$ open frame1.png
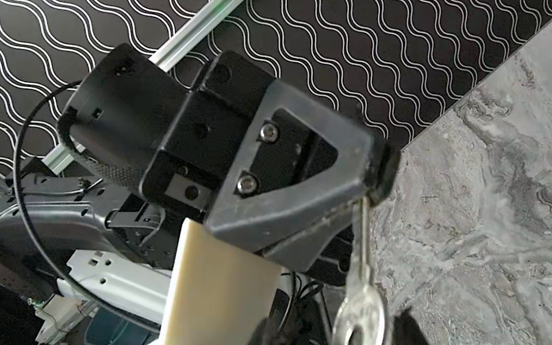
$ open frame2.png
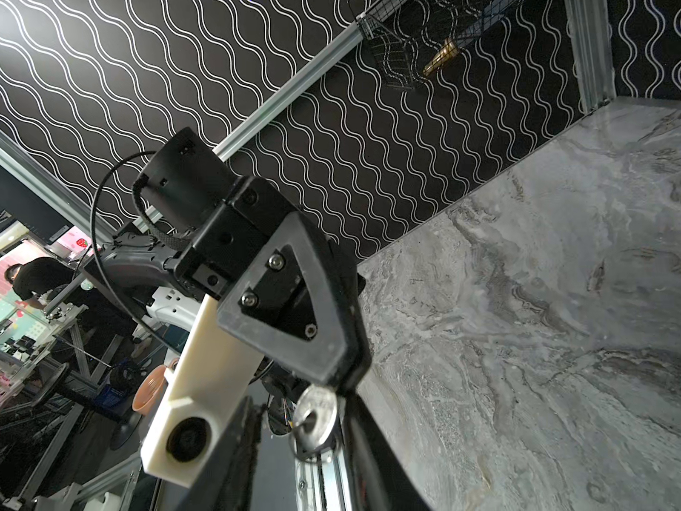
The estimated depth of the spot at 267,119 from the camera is 0.53 meters.
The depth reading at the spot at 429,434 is 0.40 meters.
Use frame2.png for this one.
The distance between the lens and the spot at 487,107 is 0.66 meters.
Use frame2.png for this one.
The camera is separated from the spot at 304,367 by 0.09 meters.
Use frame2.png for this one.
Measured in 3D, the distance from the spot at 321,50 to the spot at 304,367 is 0.58 meters.
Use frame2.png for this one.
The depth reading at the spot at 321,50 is 0.52 meters.
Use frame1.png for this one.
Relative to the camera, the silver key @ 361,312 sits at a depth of 0.09 meters.
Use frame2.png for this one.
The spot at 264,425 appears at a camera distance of 0.54 meters.
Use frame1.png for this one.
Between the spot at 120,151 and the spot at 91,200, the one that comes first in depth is the spot at 120,151.
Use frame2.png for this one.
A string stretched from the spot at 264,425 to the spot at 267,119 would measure 0.55 meters.
